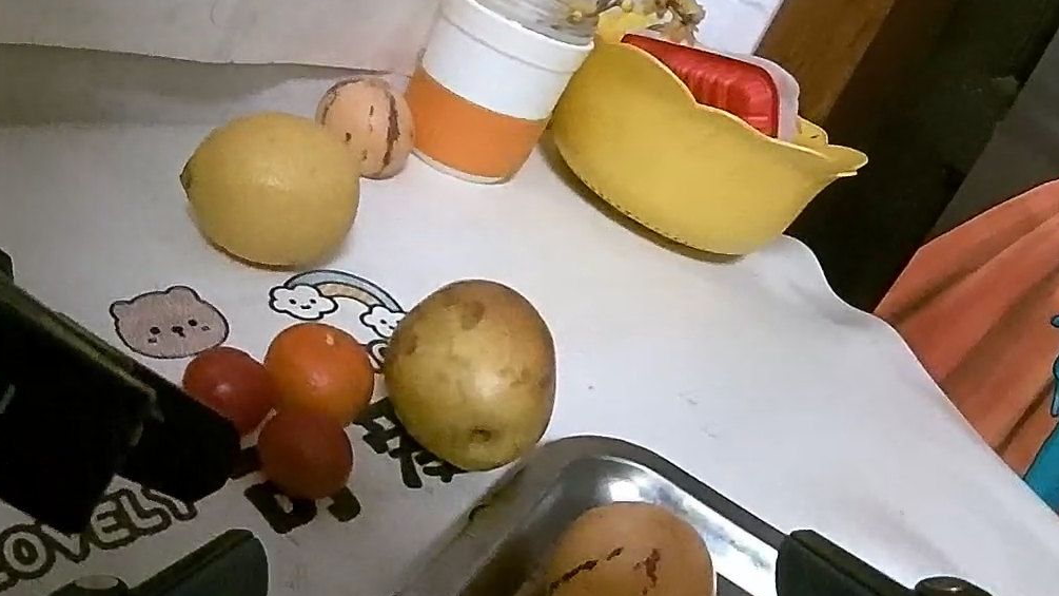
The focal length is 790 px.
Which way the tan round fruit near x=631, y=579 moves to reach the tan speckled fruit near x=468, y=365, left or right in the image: left.
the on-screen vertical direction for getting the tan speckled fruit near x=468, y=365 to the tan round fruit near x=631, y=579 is down
